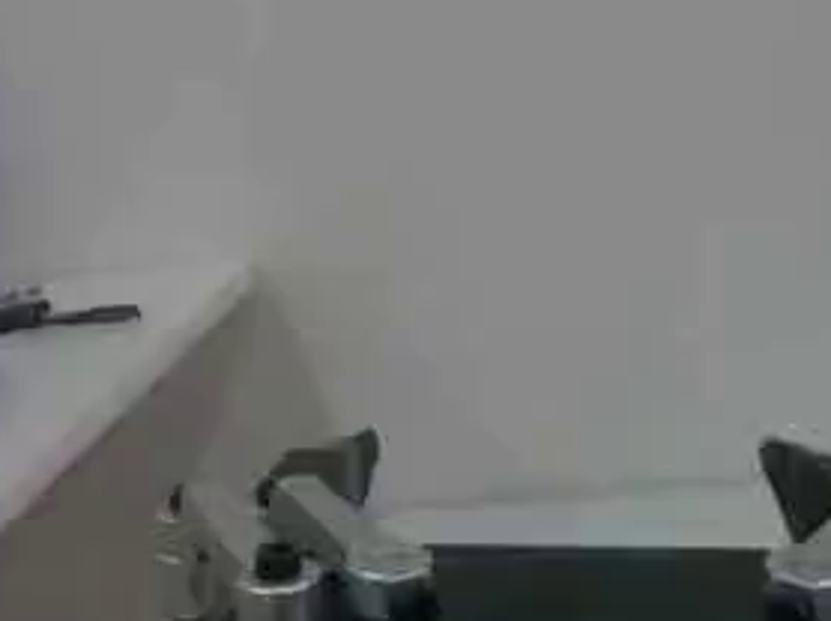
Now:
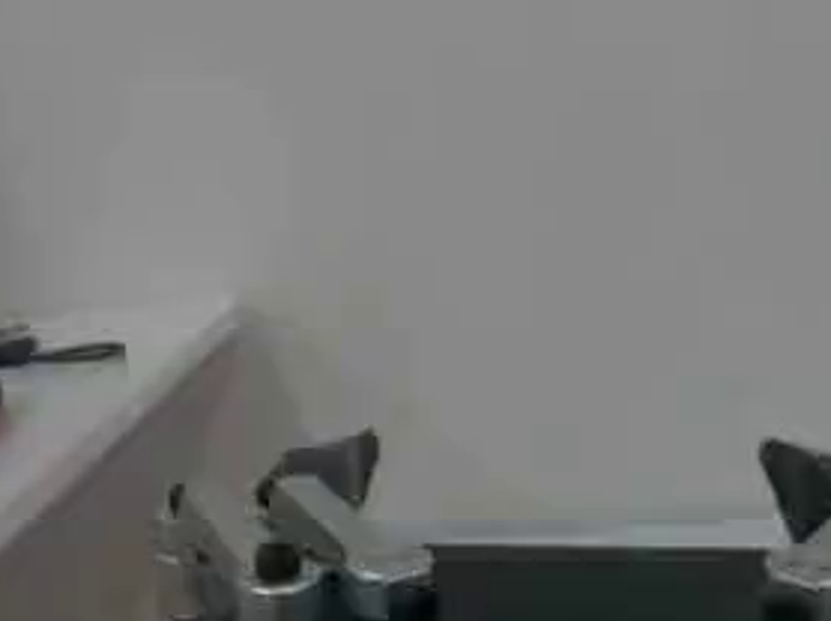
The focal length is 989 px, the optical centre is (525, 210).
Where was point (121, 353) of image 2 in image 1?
[135, 316]
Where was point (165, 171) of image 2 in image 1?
[175, 131]
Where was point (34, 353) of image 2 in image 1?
[46, 316]
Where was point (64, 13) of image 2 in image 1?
out of view
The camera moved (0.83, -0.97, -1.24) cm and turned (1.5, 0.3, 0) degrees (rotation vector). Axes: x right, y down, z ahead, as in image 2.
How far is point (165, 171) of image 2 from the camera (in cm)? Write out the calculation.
Same point in image 1: (175, 131)
Lens distortion: small
With the camera's turn undone = (175, 131) rotated by (-1.5, -0.3, 0) degrees = (170, 157)
Shift in y = 157 − 171 = -14 px
Pixels from centre = 157 − 210 = -53 px
Depth = (focal length × move down − pixels from centre × move ahead) / shift = (989 × (-0.97) − (-53) × (-1.24)) / (-14) = (-959.33 − 65.72) / (-14) = -1025.05 / (-14) = 73.2 cm
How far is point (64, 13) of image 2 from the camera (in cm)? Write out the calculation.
Same point in image 1: out of view, so can't triangulate
Estimated depth ≈ 70.7 cm
